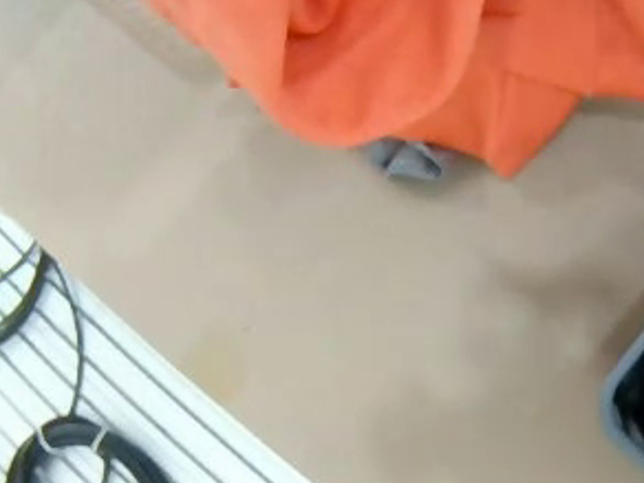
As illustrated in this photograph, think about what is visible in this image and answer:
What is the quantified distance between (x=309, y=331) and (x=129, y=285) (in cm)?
13.5

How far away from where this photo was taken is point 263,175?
0.527 m

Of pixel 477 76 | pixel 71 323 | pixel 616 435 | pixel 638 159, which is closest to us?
pixel 616 435

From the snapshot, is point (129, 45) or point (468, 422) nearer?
point (468, 422)

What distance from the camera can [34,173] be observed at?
0.579 metres

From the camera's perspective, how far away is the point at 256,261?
0.521 metres

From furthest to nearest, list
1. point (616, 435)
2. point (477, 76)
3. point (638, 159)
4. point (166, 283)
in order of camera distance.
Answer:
point (166, 283) → point (638, 159) → point (477, 76) → point (616, 435)

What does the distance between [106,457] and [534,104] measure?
18.55 inches

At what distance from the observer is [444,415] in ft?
1.565

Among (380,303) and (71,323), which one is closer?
(380,303)

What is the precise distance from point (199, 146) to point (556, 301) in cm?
25.6

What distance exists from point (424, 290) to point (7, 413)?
0.460m

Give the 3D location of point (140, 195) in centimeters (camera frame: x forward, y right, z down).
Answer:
(55.1, -12.6, -3.4)

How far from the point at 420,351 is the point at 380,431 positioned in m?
0.055

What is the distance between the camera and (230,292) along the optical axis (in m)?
0.524

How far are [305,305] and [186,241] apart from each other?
0.095 metres

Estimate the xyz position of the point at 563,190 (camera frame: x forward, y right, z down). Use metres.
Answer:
(0.472, 0.145, -0.033)

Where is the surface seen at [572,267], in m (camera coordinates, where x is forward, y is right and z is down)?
(0.466, 0.149, 0.014)

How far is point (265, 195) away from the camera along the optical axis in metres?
0.525

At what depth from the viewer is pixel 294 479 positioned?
0.651 metres

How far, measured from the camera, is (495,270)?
0.479 metres

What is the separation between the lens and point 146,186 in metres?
0.550

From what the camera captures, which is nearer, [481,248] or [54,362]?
[481,248]
